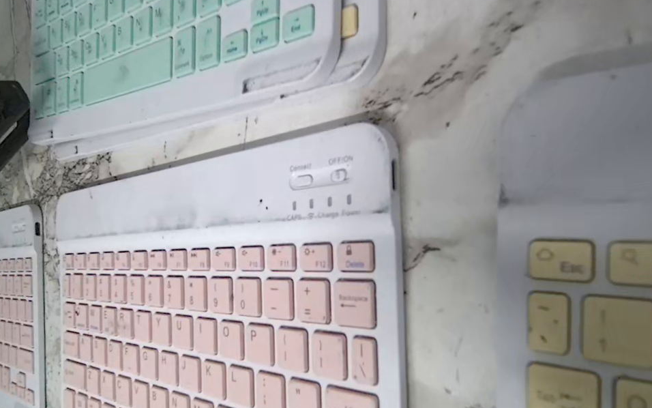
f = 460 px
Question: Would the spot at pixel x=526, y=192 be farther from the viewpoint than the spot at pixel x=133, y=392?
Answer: No

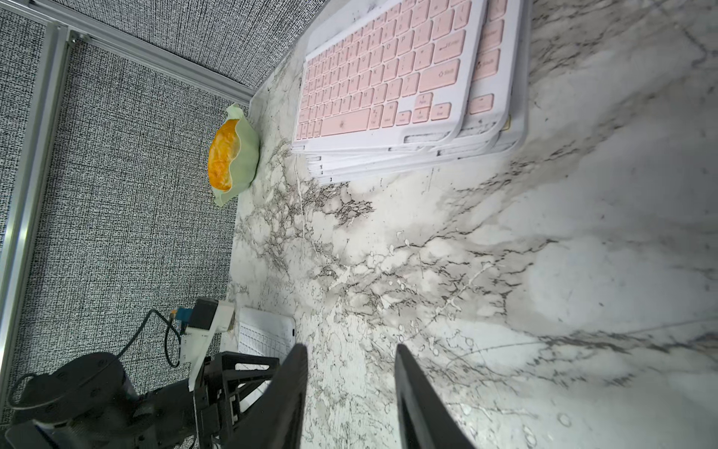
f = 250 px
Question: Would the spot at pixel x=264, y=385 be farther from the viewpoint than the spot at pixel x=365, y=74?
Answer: Yes

